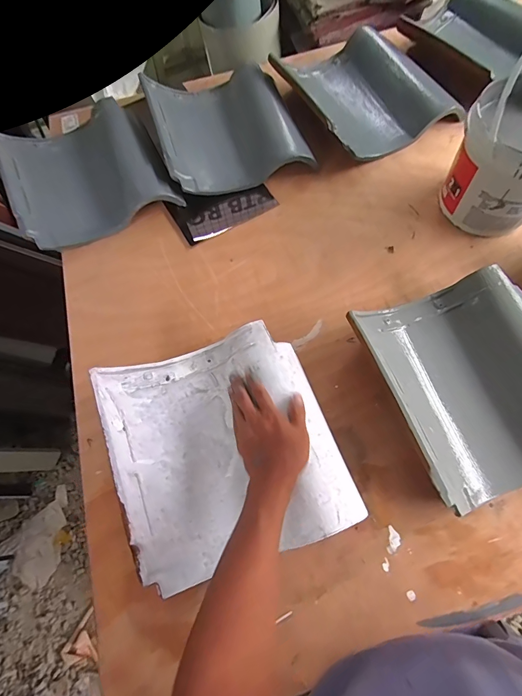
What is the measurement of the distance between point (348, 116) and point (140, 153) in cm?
44.6

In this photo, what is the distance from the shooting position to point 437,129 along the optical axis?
2.647 feet

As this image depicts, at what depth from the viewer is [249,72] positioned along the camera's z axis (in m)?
0.832

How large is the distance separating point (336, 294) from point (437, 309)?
17.0 cm

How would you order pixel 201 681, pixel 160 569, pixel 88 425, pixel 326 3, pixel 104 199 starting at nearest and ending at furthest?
pixel 201 681, pixel 160 569, pixel 88 425, pixel 104 199, pixel 326 3

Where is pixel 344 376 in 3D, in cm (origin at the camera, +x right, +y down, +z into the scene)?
(13.8, 4.7, 61.0)

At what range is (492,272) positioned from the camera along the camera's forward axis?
595mm

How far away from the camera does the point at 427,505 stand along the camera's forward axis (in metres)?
0.529

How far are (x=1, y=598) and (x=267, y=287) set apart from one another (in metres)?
1.314

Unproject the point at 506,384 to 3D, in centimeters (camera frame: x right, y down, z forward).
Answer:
(37.4, 5.6, 56.3)

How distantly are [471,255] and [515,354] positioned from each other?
0.223m

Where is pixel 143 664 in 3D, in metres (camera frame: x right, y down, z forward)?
(-0.147, 0.394, 0.460)

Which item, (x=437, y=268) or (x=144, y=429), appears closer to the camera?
(x=144, y=429)

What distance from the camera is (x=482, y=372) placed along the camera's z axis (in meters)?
0.581

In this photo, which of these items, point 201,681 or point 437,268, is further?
point 437,268

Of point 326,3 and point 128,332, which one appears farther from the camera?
point 326,3

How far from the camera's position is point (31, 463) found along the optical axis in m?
1.305

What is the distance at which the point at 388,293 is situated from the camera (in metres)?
0.664

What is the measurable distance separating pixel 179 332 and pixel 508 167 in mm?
584

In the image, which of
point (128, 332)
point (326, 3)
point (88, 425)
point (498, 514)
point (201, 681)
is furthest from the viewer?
point (326, 3)

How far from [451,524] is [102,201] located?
82.5 cm

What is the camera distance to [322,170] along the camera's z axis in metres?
0.782

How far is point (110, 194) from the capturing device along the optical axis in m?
0.742
